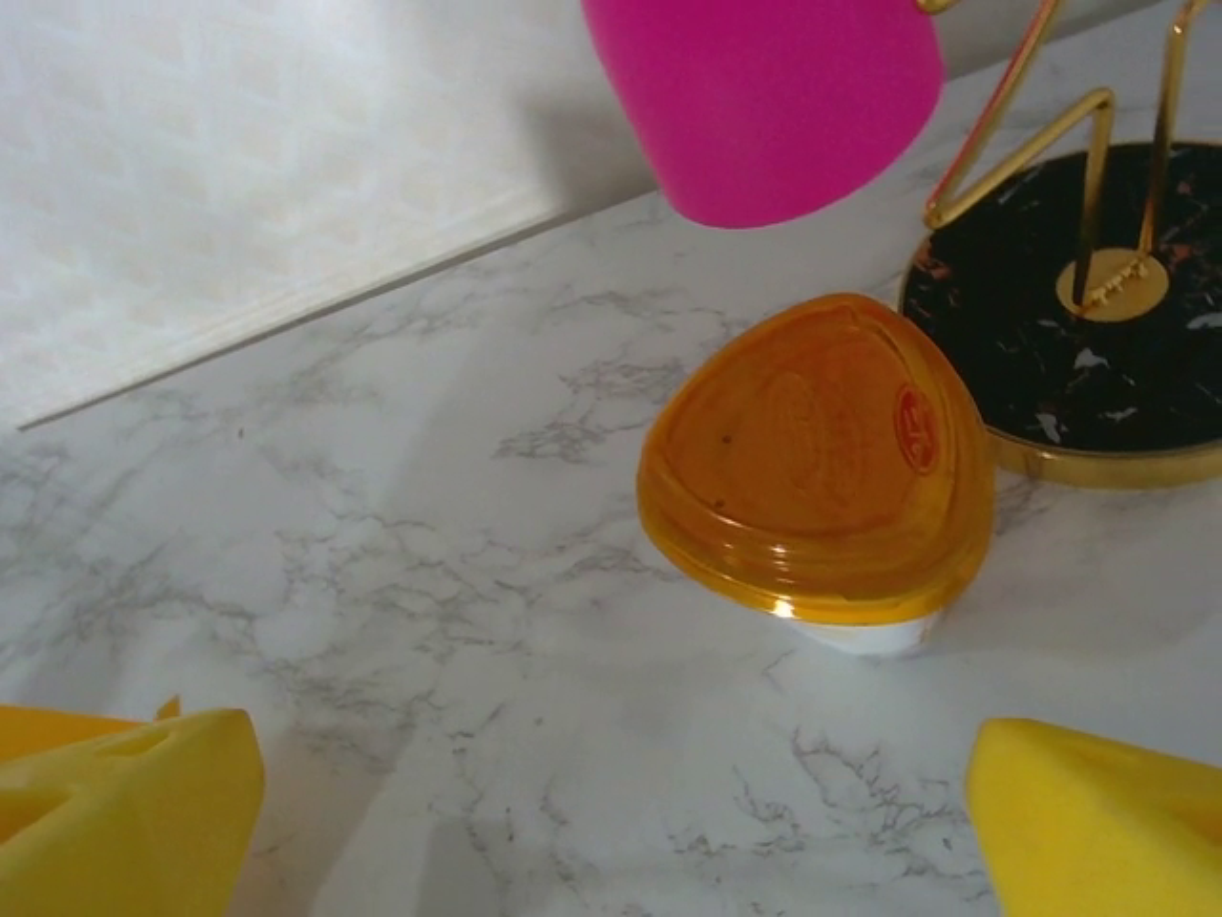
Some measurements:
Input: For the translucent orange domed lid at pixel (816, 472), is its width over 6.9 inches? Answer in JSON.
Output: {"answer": false}
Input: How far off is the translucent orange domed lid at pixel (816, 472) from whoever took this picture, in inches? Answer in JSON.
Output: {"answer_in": 7.9}
